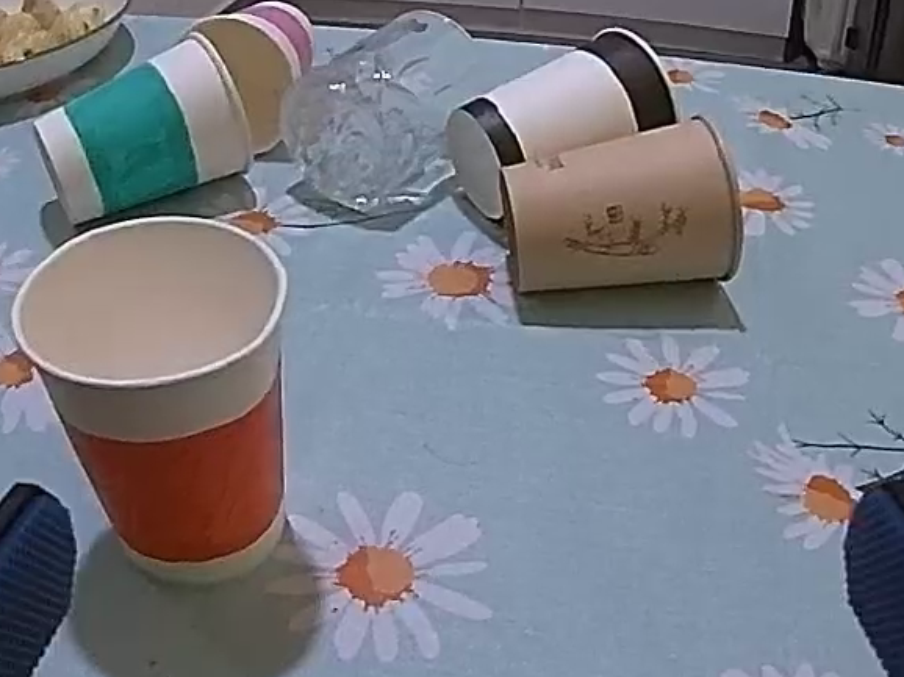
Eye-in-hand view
(1) After a left-right mirror of this image, would the teal-banded cup @ (146,136) sit in the right or left half?
Solution: right
(2) If the robot kept only the right half of the image, would the orange-and-white paper cup @ (172,399) still be visible?
Solution: no
(3) If someone pokes the right side of the teal-banded cup @ (146,136) from the camera's perspective, does it slide farther or closer with respect to the brown paper cup @ (623,211)?
Solution: farther
(4) If the only one of the teal-banded cup @ (146,136) and the orange-and-white paper cup @ (172,399) left unmoved is the one nearest the lens, is the teal-banded cup @ (146,136) left unmoved?
Solution: no
(5) A horizontal scan of the image sees the black-rimmed white cup @ (563,113) before the orange-and-white paper cup @ (172,399). At which edge, right or left, does the scan finish?
Solution: left
